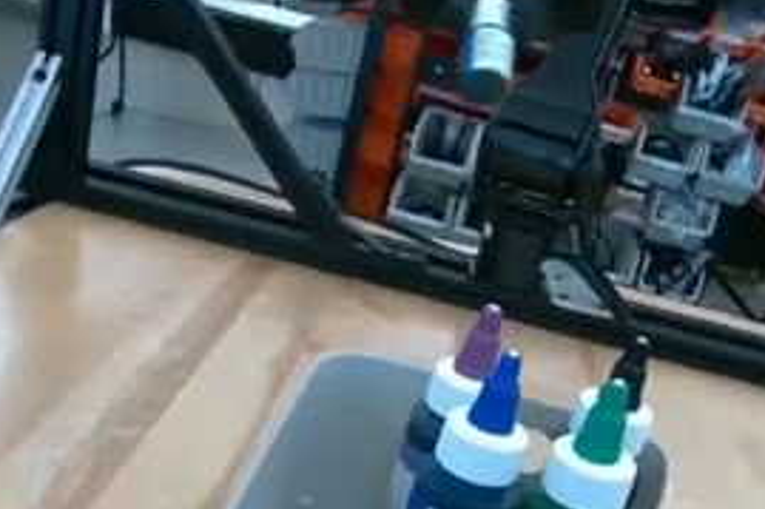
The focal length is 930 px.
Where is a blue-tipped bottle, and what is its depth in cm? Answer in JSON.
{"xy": [467, 476], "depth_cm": 30.0}
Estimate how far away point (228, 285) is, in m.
0.637
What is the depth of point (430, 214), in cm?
231.5
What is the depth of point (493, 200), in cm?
69.3
